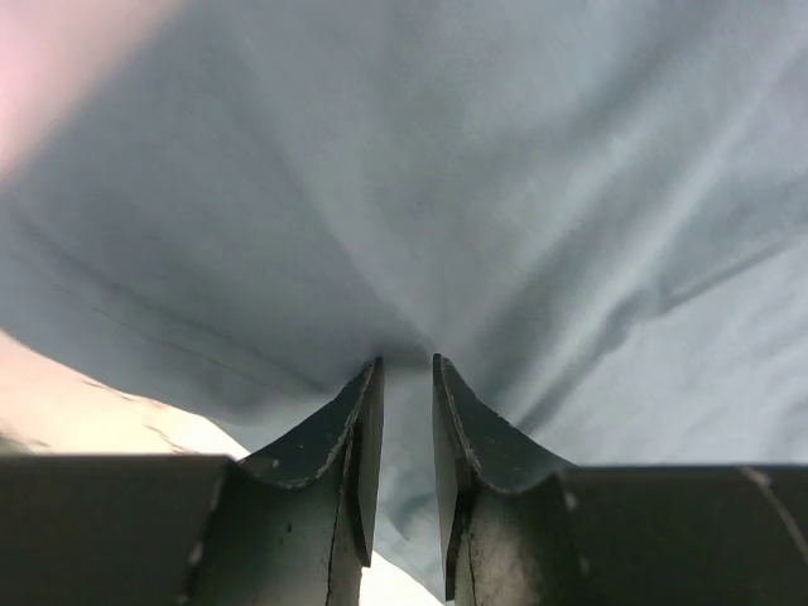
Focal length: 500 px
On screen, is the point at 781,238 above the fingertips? Yes.
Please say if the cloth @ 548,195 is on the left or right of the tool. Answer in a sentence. To line up with the cloth @ 548,195, the gripper must shift right.
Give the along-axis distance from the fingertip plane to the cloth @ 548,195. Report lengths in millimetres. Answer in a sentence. Looking down the gripper's axis, the fingertips are behind the cloth @ 548,195 by 29 mm.
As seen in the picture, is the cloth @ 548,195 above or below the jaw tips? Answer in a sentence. The cloth @ 548,195 appears above the jaw tips in the picture.
